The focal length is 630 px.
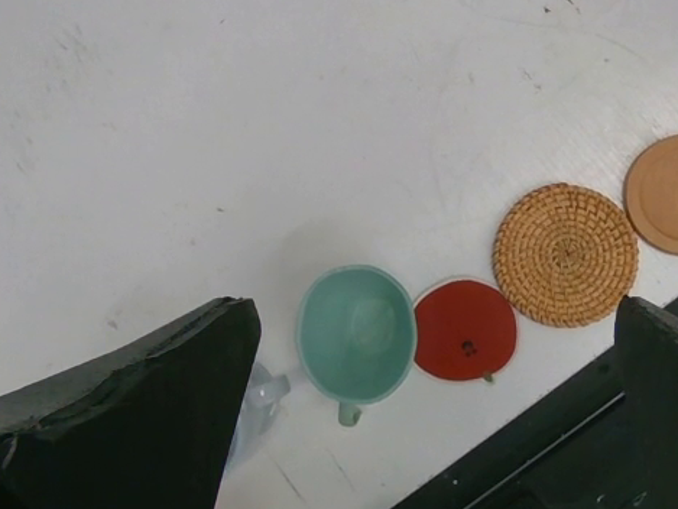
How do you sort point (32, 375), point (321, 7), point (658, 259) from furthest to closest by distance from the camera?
point (32, 375), point (321, 7), point (658, 259)

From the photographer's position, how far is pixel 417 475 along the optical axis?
48.9 cm

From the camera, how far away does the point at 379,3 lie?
1.636 feet

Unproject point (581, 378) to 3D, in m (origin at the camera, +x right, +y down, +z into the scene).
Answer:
(0.184, 0.094, 0.457)

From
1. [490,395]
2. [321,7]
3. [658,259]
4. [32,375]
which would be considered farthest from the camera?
[32,375]

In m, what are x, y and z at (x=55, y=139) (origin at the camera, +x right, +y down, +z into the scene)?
(-0.241, -0.100, 0.581)

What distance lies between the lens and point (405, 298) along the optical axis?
1.423 feet

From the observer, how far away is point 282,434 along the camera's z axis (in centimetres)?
52.1

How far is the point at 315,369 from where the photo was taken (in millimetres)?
456

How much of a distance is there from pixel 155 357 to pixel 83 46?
0.54m

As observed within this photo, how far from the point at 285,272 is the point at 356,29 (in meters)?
0.20

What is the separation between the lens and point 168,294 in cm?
55.0

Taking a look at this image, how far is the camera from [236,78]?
0.53 metres

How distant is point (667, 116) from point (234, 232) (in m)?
0.35

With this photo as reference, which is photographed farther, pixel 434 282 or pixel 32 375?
pixel 32 375

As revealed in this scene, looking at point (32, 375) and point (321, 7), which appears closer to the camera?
point (321, 7)

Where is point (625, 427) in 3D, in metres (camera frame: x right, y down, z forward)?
(0.214, 0.130, 0.446)

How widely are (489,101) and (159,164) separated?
279 mm

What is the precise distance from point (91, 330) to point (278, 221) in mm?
189

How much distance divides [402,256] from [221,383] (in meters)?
0.37

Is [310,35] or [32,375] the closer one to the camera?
[310,35]

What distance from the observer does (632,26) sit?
44.2 cm

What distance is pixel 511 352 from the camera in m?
0.47
